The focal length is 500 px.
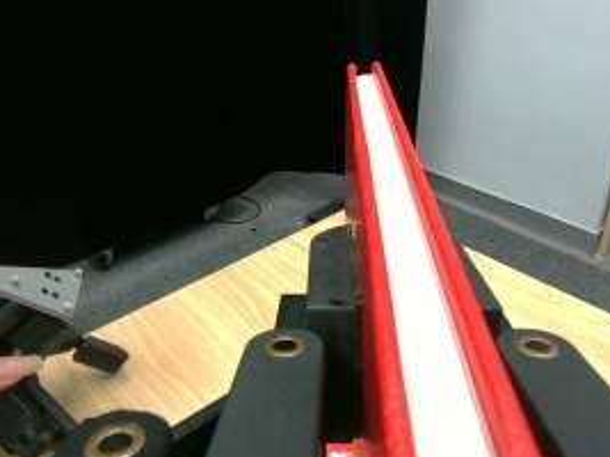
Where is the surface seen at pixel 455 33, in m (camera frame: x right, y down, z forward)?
(0.496, -0.640, 1.599)

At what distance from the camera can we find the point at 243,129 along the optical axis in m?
1.690

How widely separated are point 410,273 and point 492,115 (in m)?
1.699

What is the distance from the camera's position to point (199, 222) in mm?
1895

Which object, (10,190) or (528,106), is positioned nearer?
(10,190)

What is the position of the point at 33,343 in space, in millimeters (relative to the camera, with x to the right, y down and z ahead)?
(-179, 77, 338)

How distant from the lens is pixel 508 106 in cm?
155.0

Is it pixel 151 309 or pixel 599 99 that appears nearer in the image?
pixel 151 309

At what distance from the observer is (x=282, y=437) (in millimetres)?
55

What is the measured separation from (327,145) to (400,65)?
16.01 inches

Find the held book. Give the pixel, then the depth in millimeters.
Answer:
[403,327], 64 millimeters

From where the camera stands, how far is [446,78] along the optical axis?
66.82 inches

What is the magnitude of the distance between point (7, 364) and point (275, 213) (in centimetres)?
159.4

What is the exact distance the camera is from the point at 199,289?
54.7cm

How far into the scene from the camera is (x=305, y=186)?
2.073 meters

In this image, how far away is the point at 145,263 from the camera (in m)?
1.684

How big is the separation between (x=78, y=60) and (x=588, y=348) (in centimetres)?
127.4

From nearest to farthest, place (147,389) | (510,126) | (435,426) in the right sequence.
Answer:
(435,426), (147,389), (510,126)
